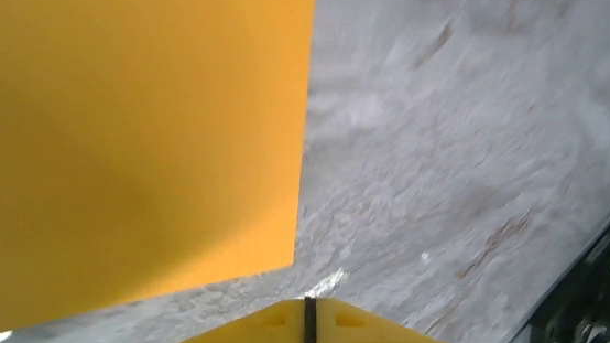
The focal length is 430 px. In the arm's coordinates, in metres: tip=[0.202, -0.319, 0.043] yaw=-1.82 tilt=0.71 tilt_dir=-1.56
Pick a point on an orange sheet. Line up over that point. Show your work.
Orange sheet: pixel (128, 32)
Where the gripper would land: (230, 262)
Gap right in the picture ≈ -0.022 m
Gap up in the picture ≈ 0.061 m
Picture right, in the arm's axes = (cos(yaw), sin(yaw)) = (cos(-1.82), sin(-1.82)) = (-0.247, -0.969)
Picture up, in the arm's axes = (-sin(yaw), cos(yaw)) = (0.969, -0.247)
Move = gap right · picture right + gap up · picture up = -0.022 · (-0.247, -0.969) + 0.061 · (0.969, -0.247) = (0.065, 0.006) m
New position = tip + move = (0.202, -0.319) + (0.065, 0.006) = (0.267, -0.313) m
Distance to move = √(0.065² + 0.006²) = 0.065 m
Lined up before moving (within 0.02 m)? 0.065 ≥ 0.02, so no
